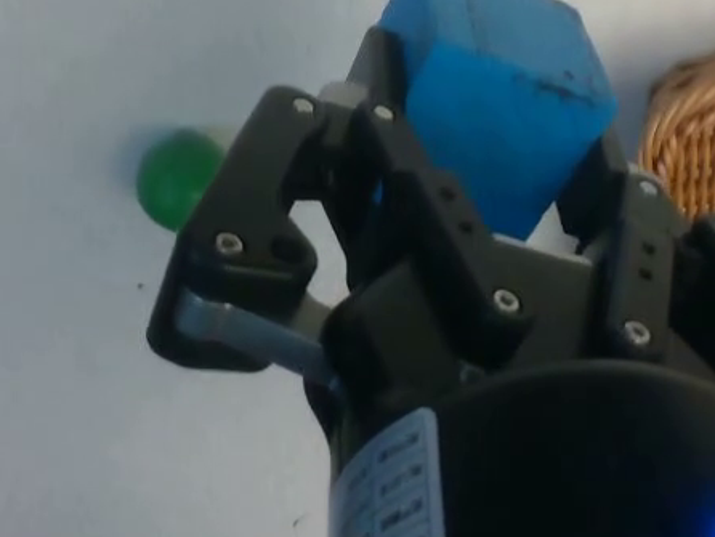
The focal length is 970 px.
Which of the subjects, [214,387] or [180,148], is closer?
[180,148]

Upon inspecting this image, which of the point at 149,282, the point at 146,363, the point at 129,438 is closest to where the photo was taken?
the point at 149,282

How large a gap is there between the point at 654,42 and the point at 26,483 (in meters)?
0.430

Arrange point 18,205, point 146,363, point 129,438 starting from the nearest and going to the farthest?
point 18,205 → point 146,363 → point 129,438

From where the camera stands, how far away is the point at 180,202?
1.339ft

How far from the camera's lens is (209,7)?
393mm

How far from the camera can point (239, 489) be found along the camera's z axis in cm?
60.8

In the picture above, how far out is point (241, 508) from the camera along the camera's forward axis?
622mm

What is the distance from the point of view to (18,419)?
55.0cm

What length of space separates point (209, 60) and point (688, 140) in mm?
215

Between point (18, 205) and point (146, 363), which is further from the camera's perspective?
point (146, 363)

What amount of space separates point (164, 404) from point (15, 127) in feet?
0.629

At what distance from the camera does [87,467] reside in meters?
0.583

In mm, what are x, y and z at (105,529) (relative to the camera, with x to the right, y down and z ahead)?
(-160, 165, 626)

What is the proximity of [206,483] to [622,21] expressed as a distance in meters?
0.366

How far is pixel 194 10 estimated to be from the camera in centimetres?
39.4

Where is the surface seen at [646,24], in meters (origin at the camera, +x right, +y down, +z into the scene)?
(0.123, -0.104, 0.414)

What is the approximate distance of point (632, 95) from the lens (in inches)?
17.19

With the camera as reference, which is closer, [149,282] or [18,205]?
[18,205]

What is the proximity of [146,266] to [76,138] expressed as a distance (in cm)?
7.9

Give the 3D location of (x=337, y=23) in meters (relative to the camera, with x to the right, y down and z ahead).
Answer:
(-0.008, -0.102, 0.402)

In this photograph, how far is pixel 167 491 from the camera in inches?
23.77

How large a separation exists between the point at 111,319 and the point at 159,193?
12.1 centimetres
